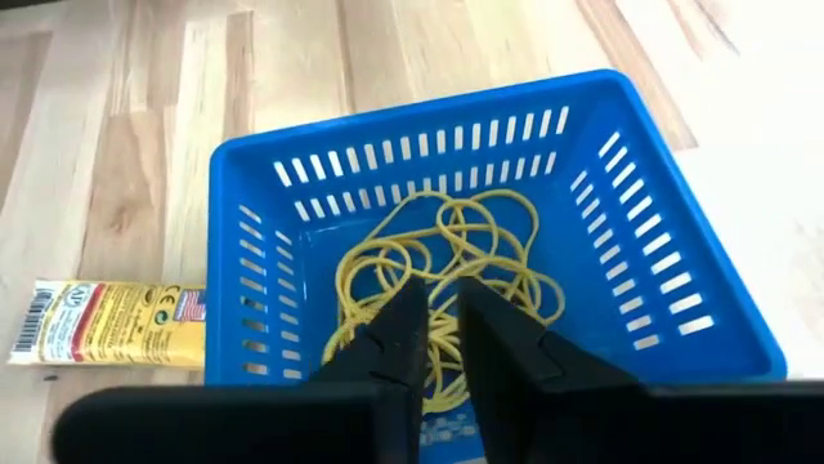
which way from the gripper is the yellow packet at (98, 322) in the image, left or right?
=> left
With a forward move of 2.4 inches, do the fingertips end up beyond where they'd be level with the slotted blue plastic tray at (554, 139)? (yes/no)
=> no
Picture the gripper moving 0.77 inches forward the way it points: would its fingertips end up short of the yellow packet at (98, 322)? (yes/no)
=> yes
